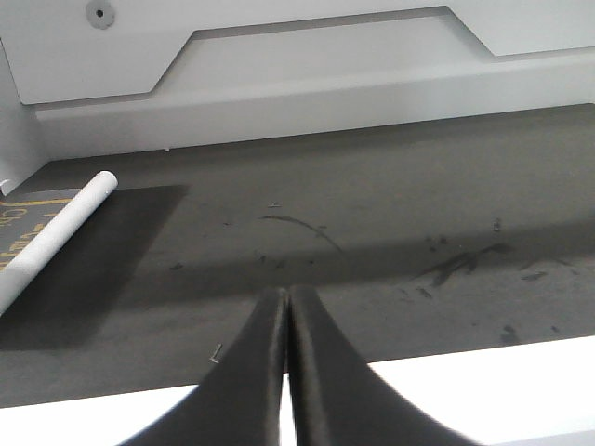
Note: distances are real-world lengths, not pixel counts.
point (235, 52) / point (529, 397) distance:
81.6 centimetres
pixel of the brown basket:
not in frame
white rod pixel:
(56, 240)
